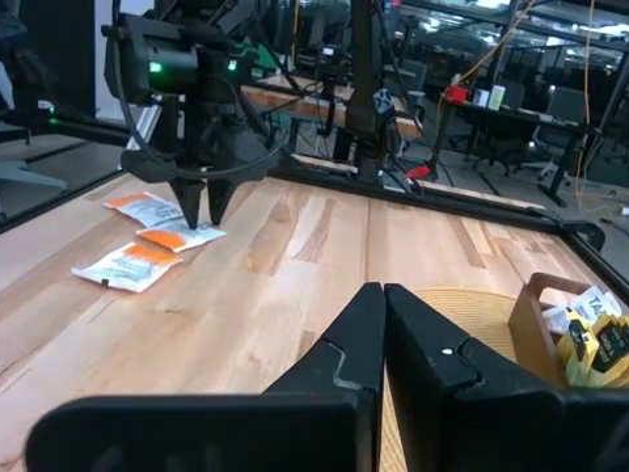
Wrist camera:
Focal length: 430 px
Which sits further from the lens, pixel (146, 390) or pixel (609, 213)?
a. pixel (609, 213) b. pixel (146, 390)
a
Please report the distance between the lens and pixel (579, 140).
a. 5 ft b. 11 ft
b
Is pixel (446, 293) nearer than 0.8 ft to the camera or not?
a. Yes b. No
b
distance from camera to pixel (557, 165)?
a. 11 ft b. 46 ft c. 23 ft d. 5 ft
a
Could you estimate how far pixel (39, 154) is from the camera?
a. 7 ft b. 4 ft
a
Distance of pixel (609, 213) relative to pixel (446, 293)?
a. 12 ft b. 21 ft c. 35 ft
a
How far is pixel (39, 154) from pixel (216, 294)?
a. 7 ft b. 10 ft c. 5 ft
a
